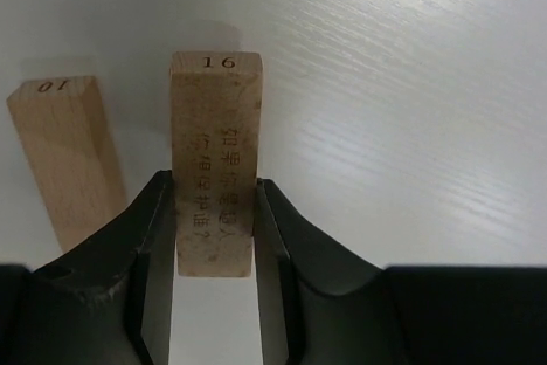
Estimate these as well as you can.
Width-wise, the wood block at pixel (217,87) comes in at 0.023 m.
